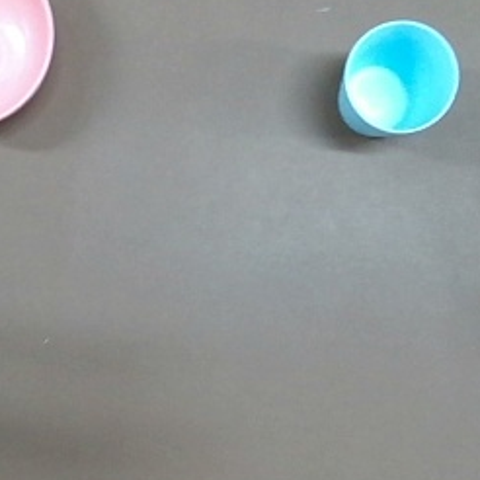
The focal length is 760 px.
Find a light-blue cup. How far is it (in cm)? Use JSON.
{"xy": [400, 77], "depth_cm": 57.8}
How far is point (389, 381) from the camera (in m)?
0.60
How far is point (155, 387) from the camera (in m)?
0.61
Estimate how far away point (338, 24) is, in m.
0.59
